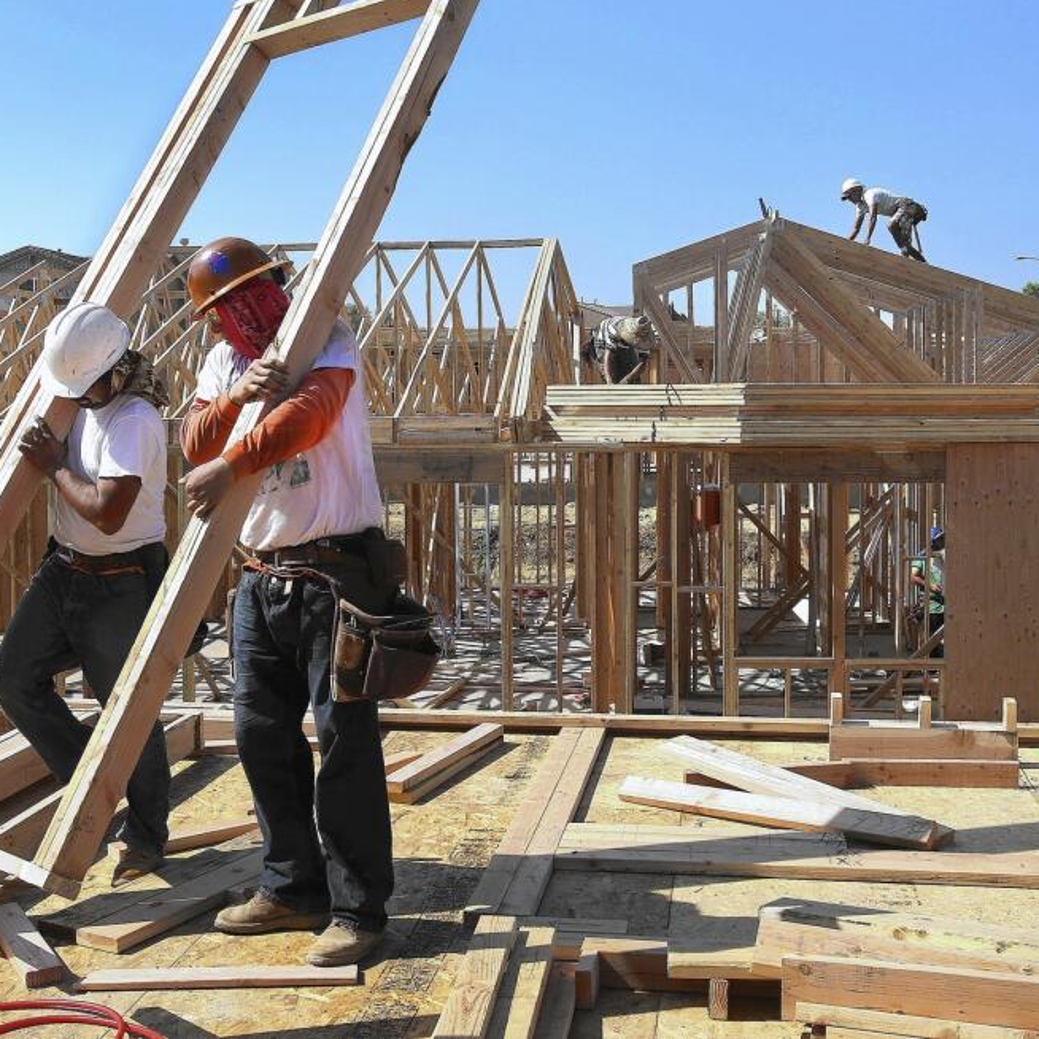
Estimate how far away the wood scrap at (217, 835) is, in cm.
426.2
